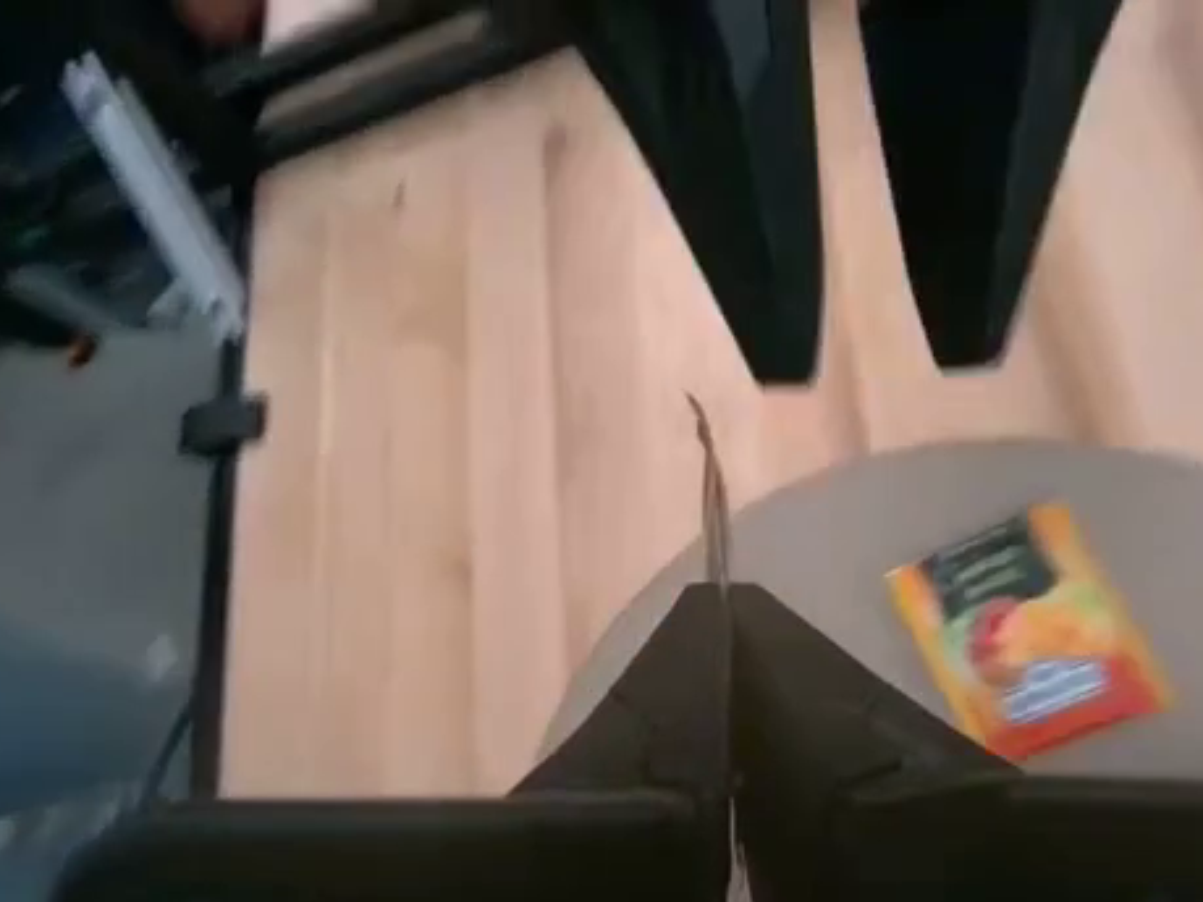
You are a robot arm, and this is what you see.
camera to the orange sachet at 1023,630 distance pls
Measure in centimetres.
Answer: approximately 29.6 centimetres
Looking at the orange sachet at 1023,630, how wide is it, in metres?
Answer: approximately 0.068 metres
